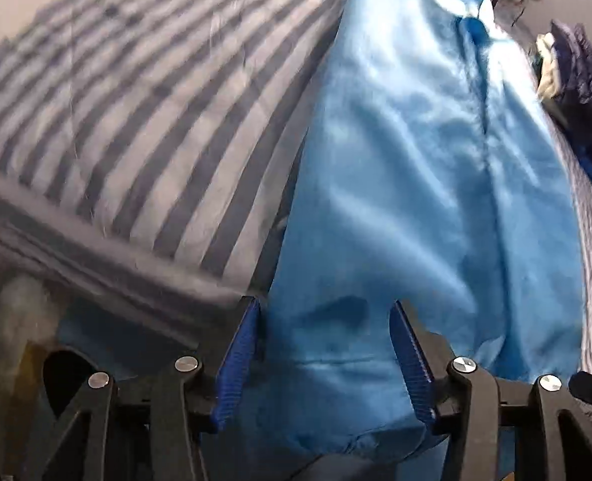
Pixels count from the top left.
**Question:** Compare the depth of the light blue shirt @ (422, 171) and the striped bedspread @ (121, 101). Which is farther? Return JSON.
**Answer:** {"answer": "light blue shirt"}

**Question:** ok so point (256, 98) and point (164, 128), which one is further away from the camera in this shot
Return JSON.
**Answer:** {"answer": "point (256, 98)"}

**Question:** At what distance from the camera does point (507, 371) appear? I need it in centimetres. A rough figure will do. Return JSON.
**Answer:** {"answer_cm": 14}

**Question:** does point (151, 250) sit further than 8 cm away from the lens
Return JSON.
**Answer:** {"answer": true}

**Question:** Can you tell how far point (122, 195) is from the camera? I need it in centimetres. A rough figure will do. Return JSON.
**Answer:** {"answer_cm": 12}

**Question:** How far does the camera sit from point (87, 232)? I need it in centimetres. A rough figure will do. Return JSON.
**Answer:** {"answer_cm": 12}

